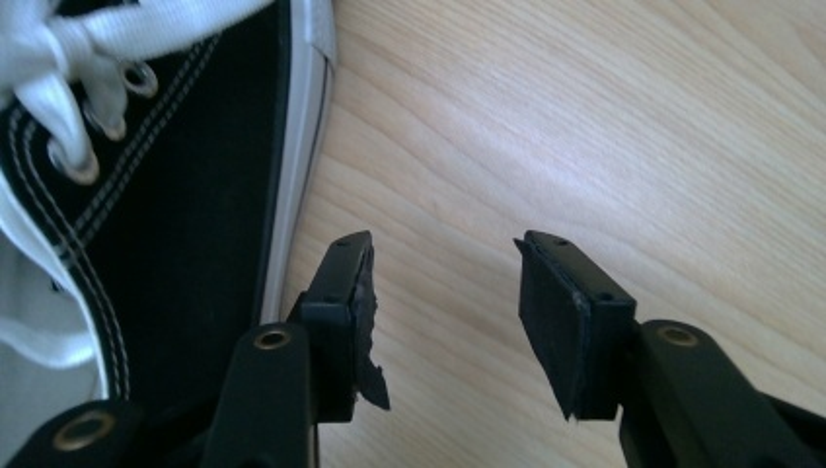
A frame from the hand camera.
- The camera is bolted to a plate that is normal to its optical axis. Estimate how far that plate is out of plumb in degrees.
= 84
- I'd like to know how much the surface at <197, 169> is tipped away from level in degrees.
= 47
